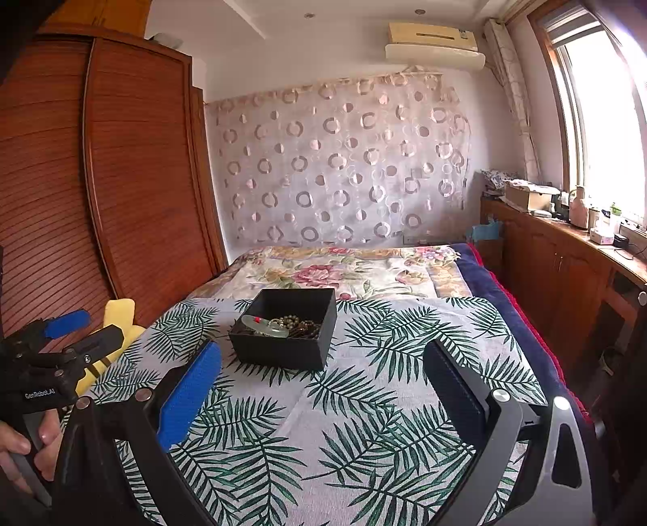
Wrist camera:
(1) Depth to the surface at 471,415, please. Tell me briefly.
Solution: The surface at 471,415 sits 6.0 cm from the camera.
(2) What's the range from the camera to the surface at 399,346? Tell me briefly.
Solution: Along the camera's viewing axis, the surface at 399,346 is 33.3 cm out.
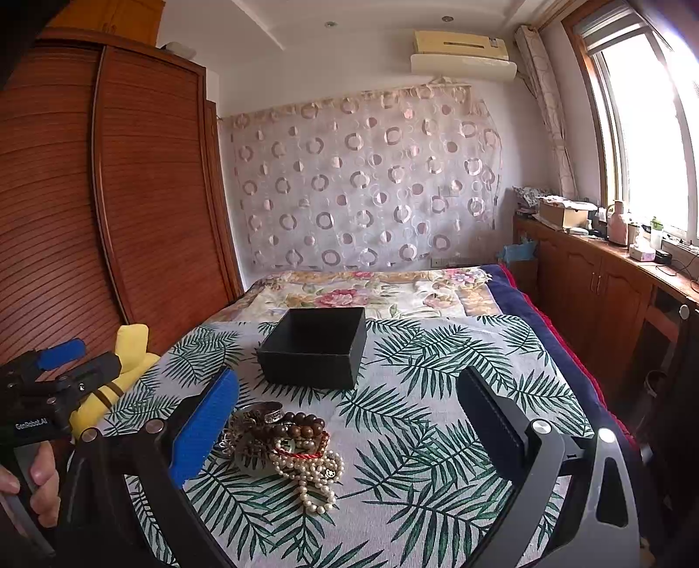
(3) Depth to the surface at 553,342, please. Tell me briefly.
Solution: The surface at 553,342 sits 71.0 cm from the camera.
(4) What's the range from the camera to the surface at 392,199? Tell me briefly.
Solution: Along the camera's viewing axis, the surface at 392,199 is 204.3 cm out.
